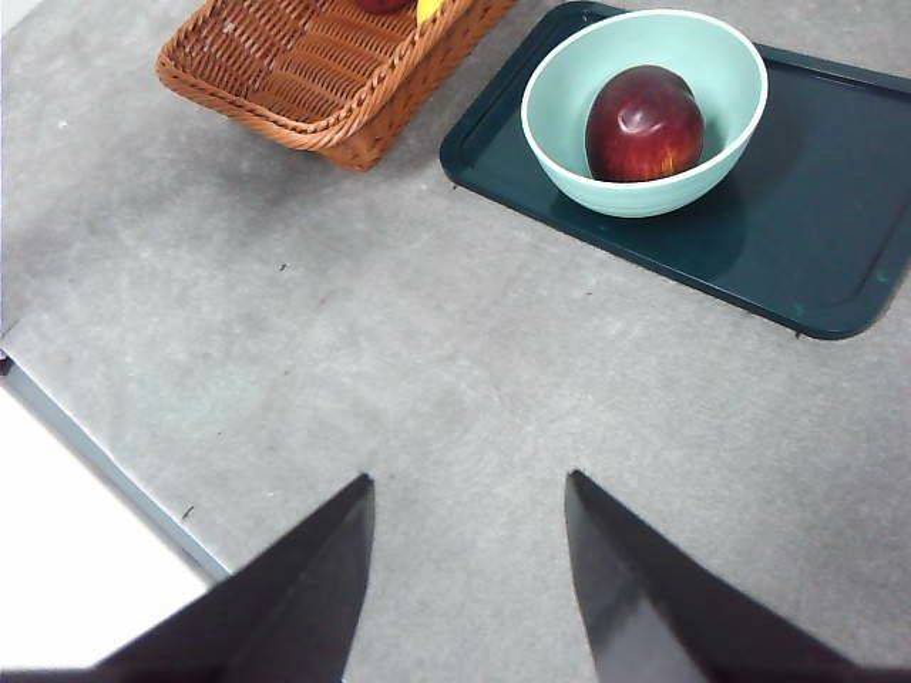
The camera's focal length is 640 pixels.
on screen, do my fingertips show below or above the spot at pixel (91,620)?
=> The fingertips appear above the spot at pixel (91,620) in the picture.
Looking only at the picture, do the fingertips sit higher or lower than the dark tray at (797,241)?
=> In the picture, the fingertips appear lower than the dark tray at (797,241).
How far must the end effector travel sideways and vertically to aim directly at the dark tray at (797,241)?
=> Relative to where the gripper currently aims, the dark tray at (797,241) lies 16.8 cm to the right and 0.0 cm up.
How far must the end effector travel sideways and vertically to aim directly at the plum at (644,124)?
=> Relative to where the gripper currently aims, the plum at (644,124) lies 8.7 cm to the right and 5.6 cm up.
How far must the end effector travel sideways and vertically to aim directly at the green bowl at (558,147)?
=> Relative to where the gripper currently aims, the green bowl at (558,147) lies 5.1 cm to the right and 4.2 cm up.
